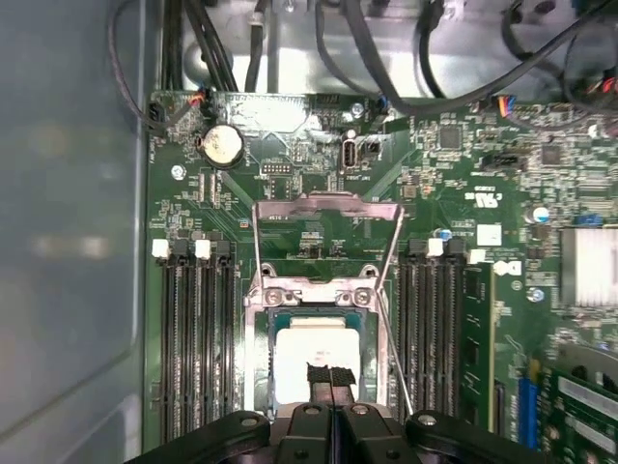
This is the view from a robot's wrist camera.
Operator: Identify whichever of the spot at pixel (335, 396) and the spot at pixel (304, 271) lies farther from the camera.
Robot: spot at pixel (304, 271)
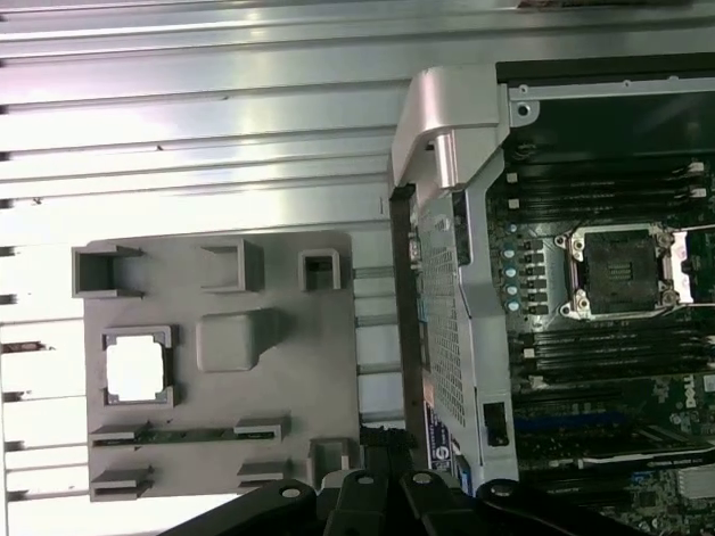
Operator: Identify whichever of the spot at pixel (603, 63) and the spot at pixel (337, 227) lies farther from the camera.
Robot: spot at pixel (337, 227)
